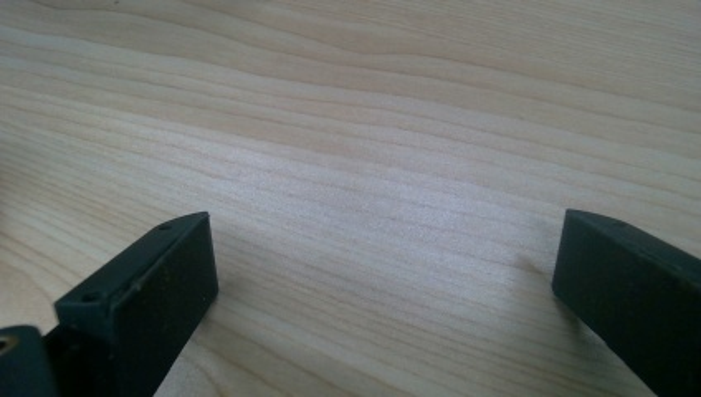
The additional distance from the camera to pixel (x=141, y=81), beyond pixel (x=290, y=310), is 1.5 inches.
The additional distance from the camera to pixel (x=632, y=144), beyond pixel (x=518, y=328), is 0.9 inches.
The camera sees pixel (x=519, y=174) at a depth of 4.2 inches.
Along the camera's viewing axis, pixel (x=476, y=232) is 3.9 inches out.
